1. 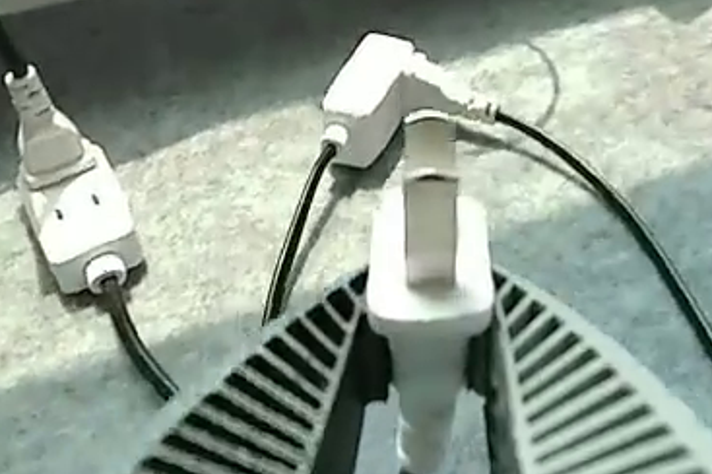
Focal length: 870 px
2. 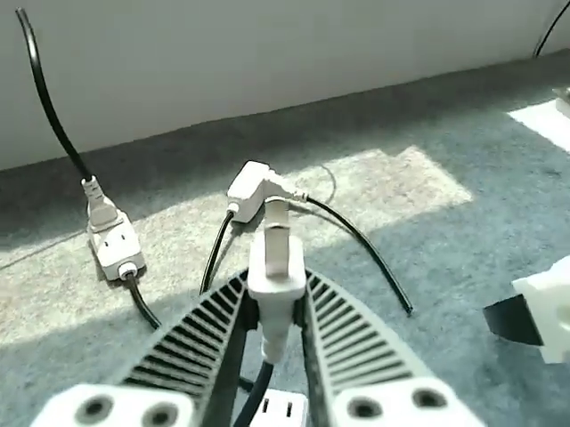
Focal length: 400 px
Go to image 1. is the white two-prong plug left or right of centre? Left
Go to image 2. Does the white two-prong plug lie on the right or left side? Left
